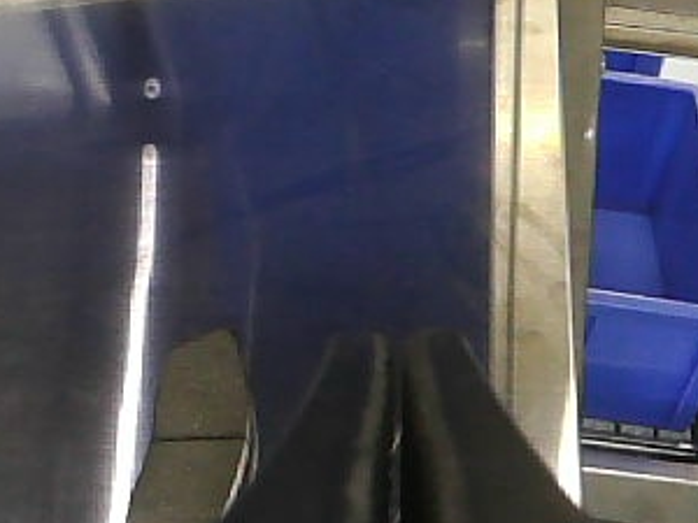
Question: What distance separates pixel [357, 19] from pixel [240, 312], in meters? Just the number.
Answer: 0.218

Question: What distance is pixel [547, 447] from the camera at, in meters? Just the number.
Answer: 0.396

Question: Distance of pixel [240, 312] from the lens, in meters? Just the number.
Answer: 0.451

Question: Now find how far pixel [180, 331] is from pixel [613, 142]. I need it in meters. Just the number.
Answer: 0.997

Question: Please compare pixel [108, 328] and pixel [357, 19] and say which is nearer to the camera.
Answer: pixel [108, 328]

